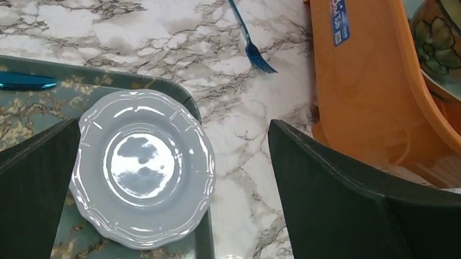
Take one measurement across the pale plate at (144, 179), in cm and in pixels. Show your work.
Real size ≈ 14.7 cm
Edge pixels: (132, 247), (157, 91)
Size in pixels = √((157 - 132)² + (247 - 91)²) = 158 px
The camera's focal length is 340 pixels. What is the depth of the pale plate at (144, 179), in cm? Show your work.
Distance from the camera = focal length × real size / size in pixels = 340 × 14.7 / 158 = 31.6 cm
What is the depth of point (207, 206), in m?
0.33
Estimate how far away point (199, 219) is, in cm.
31.9
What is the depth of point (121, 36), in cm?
39.0
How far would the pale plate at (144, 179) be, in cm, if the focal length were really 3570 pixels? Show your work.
Distance from the camera = focal length × real size / size in pixels = 3570 × 14.7 / 158 = 332.1 cm
